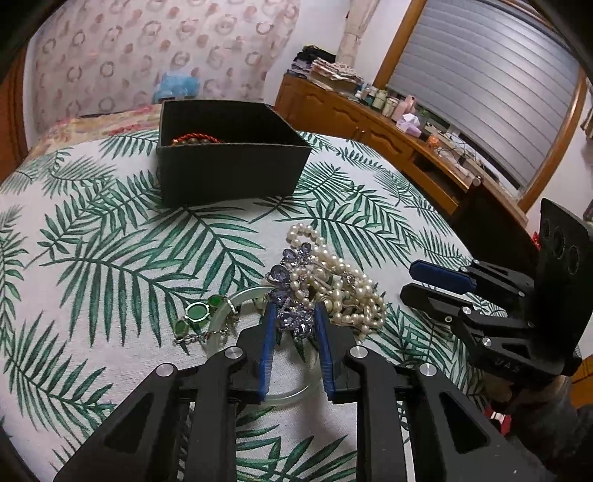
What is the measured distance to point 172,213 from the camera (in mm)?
164

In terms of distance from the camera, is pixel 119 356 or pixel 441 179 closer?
pixel 119 356

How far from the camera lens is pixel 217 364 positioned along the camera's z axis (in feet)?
0.236

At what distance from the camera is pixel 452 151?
1160 mm

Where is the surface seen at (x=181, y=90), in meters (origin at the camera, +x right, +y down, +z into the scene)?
(-0.940, -1.331, 1.342)

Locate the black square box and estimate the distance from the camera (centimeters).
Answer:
[230, 163], 16.1 centimeters

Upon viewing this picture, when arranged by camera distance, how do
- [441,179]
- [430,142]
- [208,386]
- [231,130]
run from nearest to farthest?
[208,386] → [231,130] → [441,179] → [430,142]

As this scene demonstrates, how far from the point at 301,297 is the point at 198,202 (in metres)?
0.119

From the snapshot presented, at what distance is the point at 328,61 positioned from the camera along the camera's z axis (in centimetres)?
151.0

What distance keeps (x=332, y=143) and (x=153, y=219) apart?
0.327 meters

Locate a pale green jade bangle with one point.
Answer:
[259,293]

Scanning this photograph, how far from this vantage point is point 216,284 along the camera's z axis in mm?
141

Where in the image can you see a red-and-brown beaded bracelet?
(196, 139)

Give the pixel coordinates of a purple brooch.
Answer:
[280,274]

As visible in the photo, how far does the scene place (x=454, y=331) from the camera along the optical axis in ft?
0.396

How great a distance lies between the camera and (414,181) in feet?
3.799

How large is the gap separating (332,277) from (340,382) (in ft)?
0.300

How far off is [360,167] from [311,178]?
0.127 m

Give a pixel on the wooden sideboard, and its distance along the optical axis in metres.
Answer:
(375,134), 1.222 metres

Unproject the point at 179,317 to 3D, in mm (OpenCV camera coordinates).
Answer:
(-69, 38, 118)

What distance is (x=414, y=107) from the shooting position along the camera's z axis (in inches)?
46.45

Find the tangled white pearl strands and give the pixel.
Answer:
[345,289]

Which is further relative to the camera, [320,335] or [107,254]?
[107,254]
